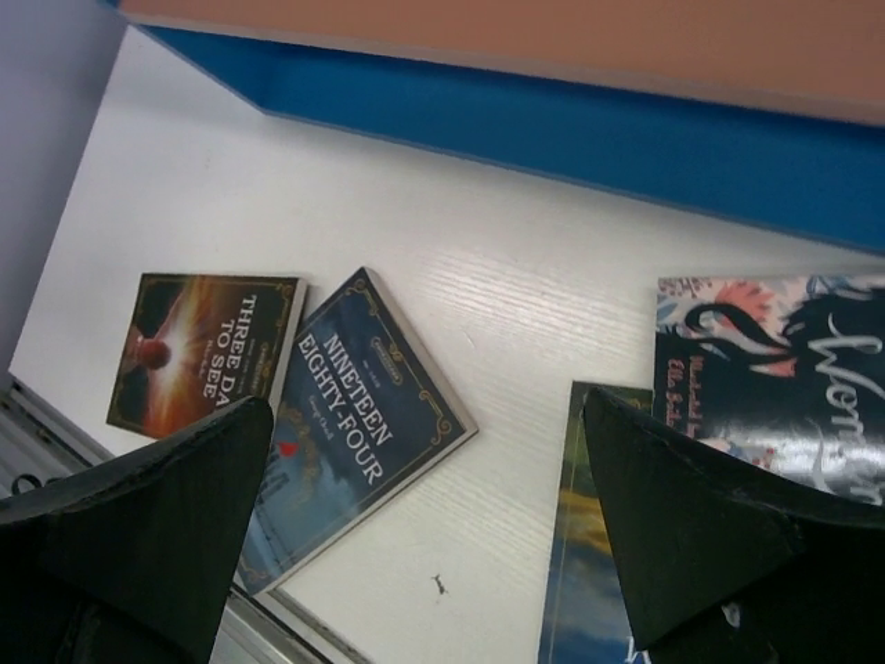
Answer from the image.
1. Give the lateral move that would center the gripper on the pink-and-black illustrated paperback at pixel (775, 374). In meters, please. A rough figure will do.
I'd say 0.16 metres to the right.
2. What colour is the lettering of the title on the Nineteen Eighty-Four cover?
The title lettering is white.
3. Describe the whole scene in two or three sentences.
Several paperback books lie on a white, faintly grained surface, two touching on the left and two more on the right. Dark gripper fingers reach in from the lower corners and hide parts of the books. A blue and orange-brown structure runs across the top.
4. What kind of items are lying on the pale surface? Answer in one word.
Books
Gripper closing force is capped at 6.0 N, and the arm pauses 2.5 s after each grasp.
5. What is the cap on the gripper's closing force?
6.0 N
